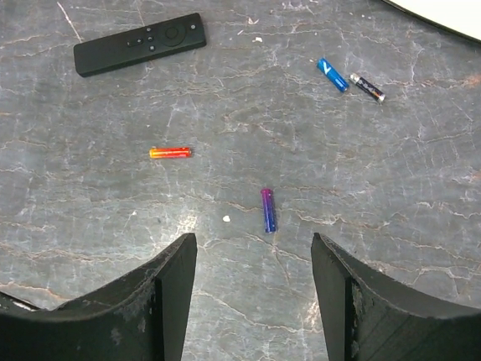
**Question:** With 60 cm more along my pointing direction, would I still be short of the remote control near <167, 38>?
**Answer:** No

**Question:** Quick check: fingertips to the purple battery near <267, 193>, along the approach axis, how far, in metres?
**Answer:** 0.132

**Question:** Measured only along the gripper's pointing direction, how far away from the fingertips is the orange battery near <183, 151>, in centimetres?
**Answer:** 17.6

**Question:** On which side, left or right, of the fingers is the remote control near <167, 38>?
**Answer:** left

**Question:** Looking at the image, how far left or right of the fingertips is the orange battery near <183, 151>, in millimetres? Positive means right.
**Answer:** -72

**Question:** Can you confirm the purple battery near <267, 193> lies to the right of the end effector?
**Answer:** Yes

